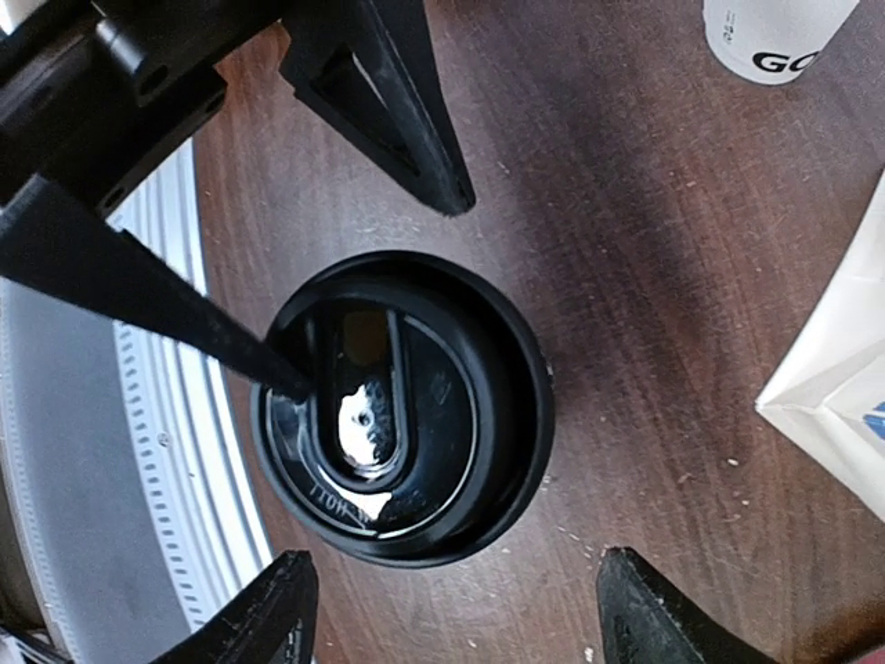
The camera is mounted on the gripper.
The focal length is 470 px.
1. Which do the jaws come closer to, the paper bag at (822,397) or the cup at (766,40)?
paper bag
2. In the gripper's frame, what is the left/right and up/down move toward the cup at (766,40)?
right by 14.0 cm, then up by 14.5 cm
